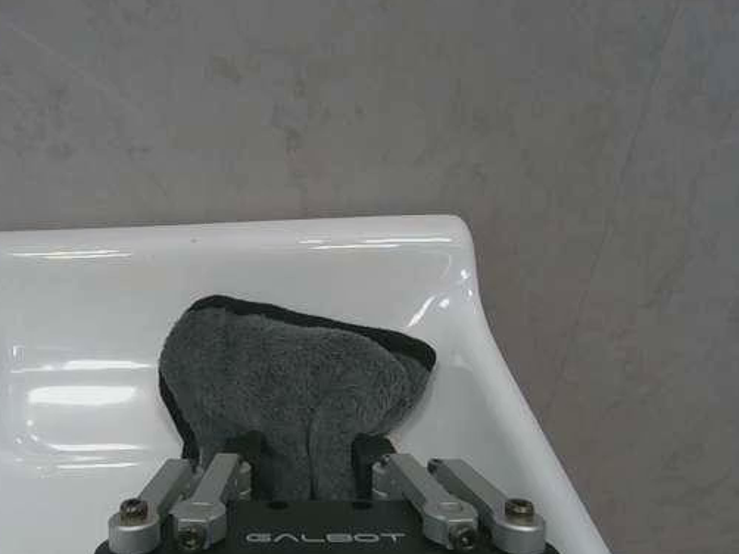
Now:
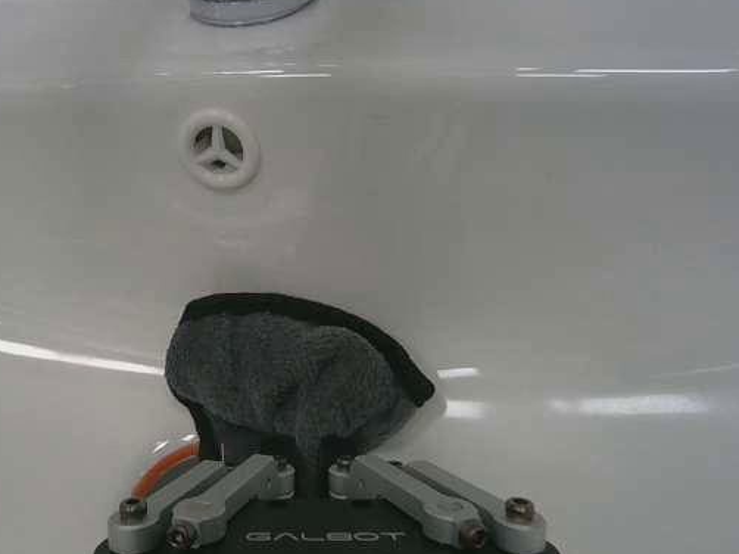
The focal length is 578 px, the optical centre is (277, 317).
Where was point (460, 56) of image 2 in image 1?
out of view
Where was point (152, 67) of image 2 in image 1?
out of view
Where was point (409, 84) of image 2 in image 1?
out of view
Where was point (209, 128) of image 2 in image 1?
out of view
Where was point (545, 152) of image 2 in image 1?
out of view
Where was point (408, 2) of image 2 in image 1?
out of view
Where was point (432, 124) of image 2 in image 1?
out of view
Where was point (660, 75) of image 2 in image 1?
out of view
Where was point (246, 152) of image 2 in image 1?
out of view
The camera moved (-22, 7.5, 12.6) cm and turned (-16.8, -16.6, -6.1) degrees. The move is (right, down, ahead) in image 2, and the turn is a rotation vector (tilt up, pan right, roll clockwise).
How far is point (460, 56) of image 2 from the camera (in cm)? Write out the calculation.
Same point in image 1: out of view, so can't triangulate
Estimated depth ≈ 17.1 cm
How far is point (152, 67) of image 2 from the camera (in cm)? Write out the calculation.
Same point in image 1: out of view, so can't triangulate
Estimated depth ≈ 19.5 cm
